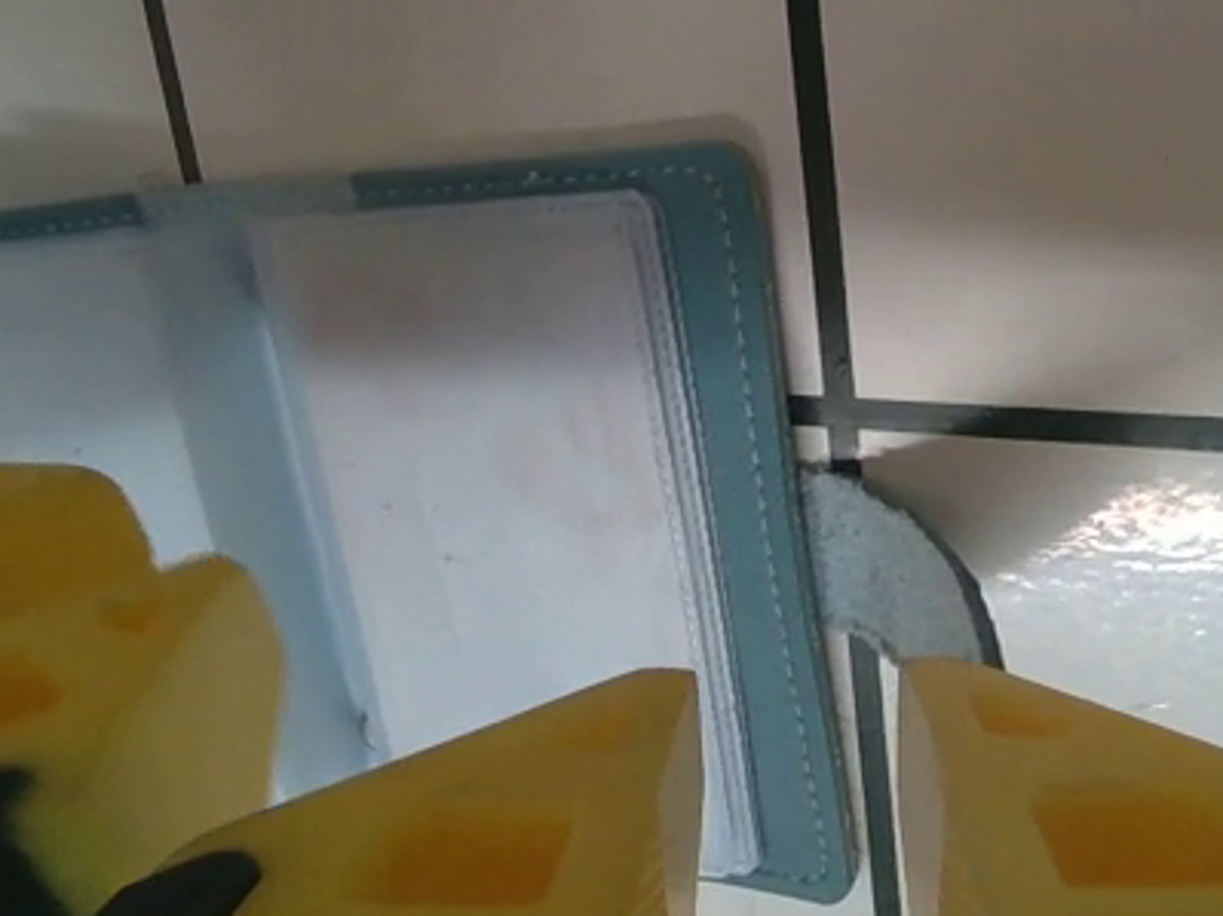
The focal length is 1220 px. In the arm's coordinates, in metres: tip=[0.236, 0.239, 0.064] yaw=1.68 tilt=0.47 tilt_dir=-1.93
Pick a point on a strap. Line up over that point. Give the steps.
Strap: pixel (890, 592)
Where the gripper would land: (984, 469)
Offset right in the picture ~ -0.011 m
Offset up in the picture ~ -0.017 m
Picture right, in the arm's axes = (cos(yaw), sin(yaw)) = (cos(1.68), sin(1.68)) = (-0.109, 0.994)
Picture up, in the arm's axes = (-sin(yaw), cos(yaw)) = (-0.994, -0.109)
Move = offset right * picture right + offset up * picture up = -0.011 * (-0.109, 0.994) + (-0.017) * (-0.994, -0.109) = (0.018, -0.009) m
New position = tip + move = (0.236, 0.239) + (0.018, -0.009) = (0.254, 0.230) m
Length of the move = sqrt(0.018**2 + (-0.009)**2) = 0.02012 m
Lined up to begin with (within 0.02 m)? 0.02012 >= 0.02, so no
